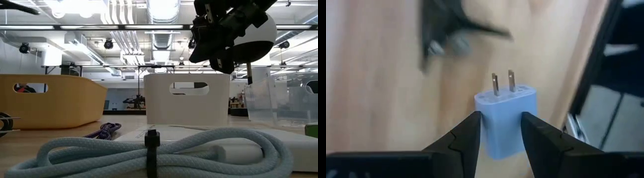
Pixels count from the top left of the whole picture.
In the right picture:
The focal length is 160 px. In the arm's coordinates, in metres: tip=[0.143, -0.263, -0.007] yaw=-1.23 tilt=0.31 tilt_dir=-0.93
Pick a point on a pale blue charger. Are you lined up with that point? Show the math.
Pale blue charger: at (505, 118)
Going straight down, the gripper lands at: (501, 118)
Error right in the image ≈ -0.002 m
Error up in the image ≈ 0.006 m
Image right, in the arm's axes = (cos(yaw), sin(yaw)) = (cos(-1.23), sin(-1.23)) = (0.334, -0.942)
Image up, in the arm's axes = (-sin(yaw), cos(yaw)) = (0.942, 0.334)
Move = error right × image right + error up × image up = -0.002 × (0.334, -0.942) + 0.006 × (0.942, 0.334) = (0.005, 0.004) m
New position = tip + move = (0.143, -0.263) + (0.005, 0.004) = (0.148, -0.259) m
Distance to move = √(0.005² + 0.004²) = 0.006 m
Lined up (within 0.02 m)? 0.006 < 0.02, so yes
